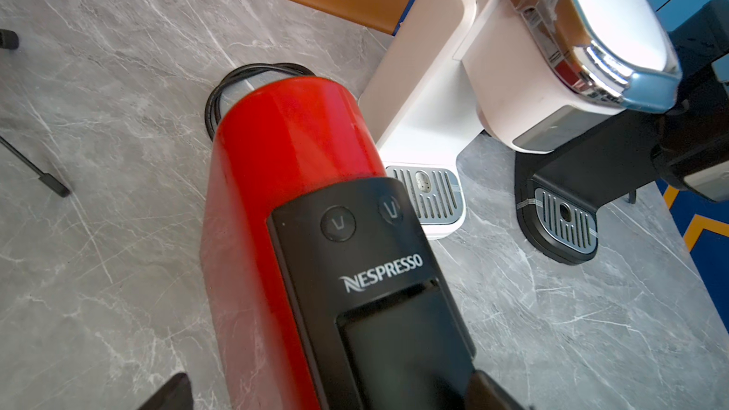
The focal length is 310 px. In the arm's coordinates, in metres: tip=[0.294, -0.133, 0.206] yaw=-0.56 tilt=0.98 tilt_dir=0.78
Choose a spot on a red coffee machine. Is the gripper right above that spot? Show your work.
Red coffee machine: at (280, 154)
Where the gripper would land: (328, 388)
Offset right in the picture ~ -0.021 m
Offset up in the picture ~ 0.080 m
Picture right, in the arm's axes = (cos(yaw), sin(yaw)) = (cos(-0.56), sin(-0.56)) = (0.847, -0.531)
Picture up, in the arm's axes = (-sin(yaw), cos(yaw)) = (0.531, 0.847)
Move = offset right * picture right + offset up * picture up = -0.021 * (0.847, -0.531) + 0.080 * (0.531, 0.847) = (0.025, 0.079) m
Target = tip + move = (0.294, -0.133) + (0.025, 0.079) = (0.319, -0.054) m
Distance to move = sqrt(0.025**2 + 0.079**2) = 0.083 m
Lined up (within 0.02 m)? 0.083 >= 0.02, so no
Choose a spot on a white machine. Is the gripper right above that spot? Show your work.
White machine: at (450, 81)
Where the gripper would land: (328, 388)
Offset right in the picture ~ 0.131 m
Offset up in the picture ~ 0.225 m
Picture right, in the arm's axes = (cos(yaw), sin(yaw)) = (cos(-0.56), sin(-0.56)) = (0.847, -0.531)
Picture up, in the arm's axes = (-sin(yaw), cos(yaw)) = (0.531, 0.847)
Move = offset right * picture right + offset up * picture up = 0.131 * (0.847, -0.531) + 0.225 * (0.531, 0.847) = (0.230, 0.121) m
Target = tip + move = (0.294, -0.133) + (0.230, 0.121) = (0.524, -0.012) m
Distance to move = sqrt(0.230**2 + 0.121**2) = 0.260 m
Lined up (within 0.02 m)? 0.260 >= 0.02, so no
